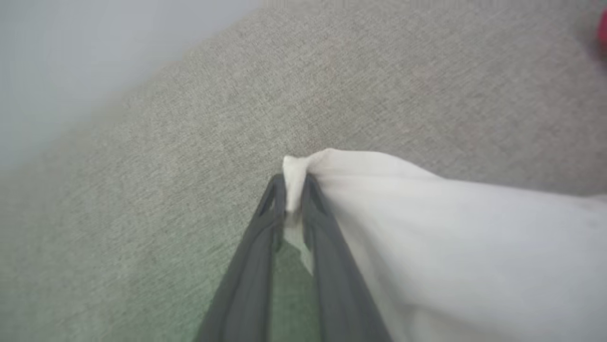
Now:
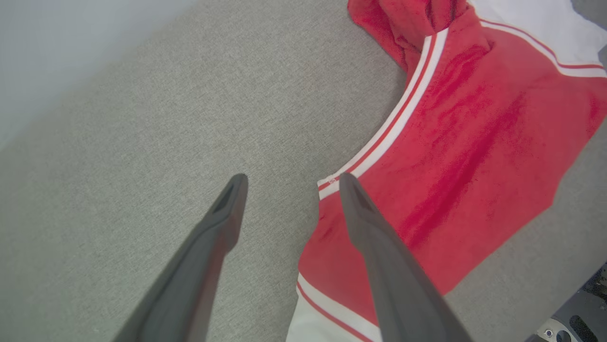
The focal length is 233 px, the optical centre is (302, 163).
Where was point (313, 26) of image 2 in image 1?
[496, 85]
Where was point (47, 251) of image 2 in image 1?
out of view
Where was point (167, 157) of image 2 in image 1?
out of view
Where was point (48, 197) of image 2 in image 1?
out of view
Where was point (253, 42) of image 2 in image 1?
[346, 115]
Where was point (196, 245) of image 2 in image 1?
on the gripper
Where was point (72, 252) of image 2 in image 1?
out of view
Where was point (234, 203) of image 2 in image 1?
on the gripper
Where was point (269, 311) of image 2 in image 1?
out of view
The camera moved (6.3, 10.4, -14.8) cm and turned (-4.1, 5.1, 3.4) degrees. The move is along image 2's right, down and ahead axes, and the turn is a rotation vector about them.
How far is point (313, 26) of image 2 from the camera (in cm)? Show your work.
Match in image 1: (496, 85)
Lens distortion: too large to triangulate
Estimated depth: about 25.3 cm
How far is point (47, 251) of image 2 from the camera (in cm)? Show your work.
Match in image 1: out of view, so can't triangulate
Estimated depth: about 22.8 cm
